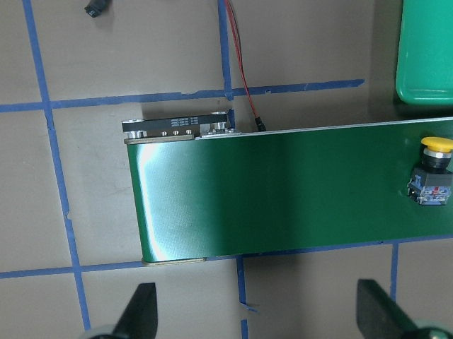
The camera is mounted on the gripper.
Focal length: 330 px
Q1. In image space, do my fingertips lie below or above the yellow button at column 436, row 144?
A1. In the shot, the fingertips are below the yellow button at column 436, row 144.

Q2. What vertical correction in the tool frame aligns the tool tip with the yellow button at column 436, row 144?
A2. You'd move 2.5 inches up.

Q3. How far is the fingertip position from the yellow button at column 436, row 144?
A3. Around 13.1 inches to the yellow button at column 436, row 144.

